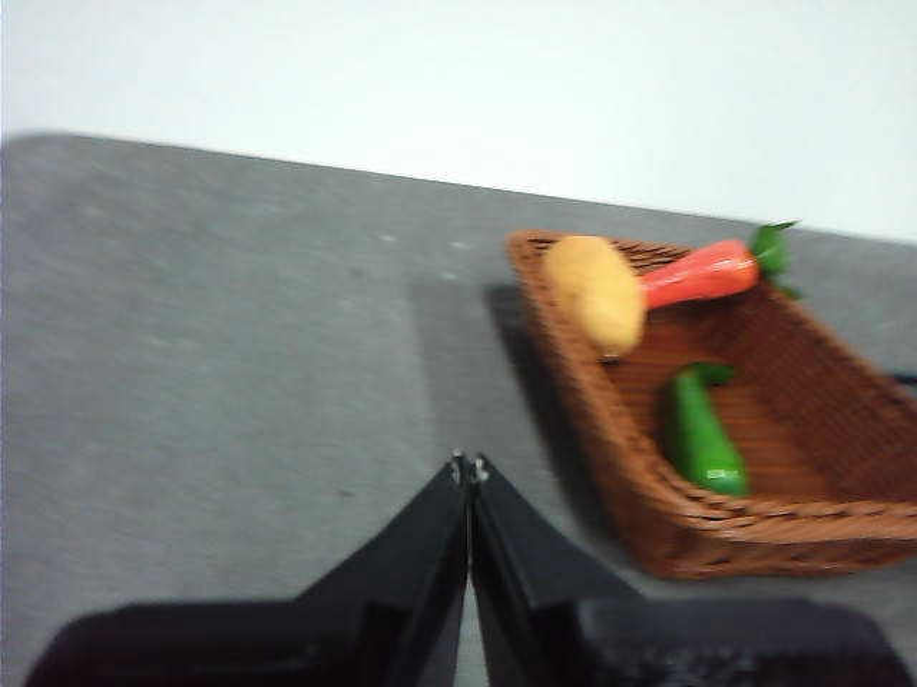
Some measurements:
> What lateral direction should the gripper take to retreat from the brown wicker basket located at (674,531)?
left
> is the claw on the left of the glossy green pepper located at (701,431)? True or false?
true
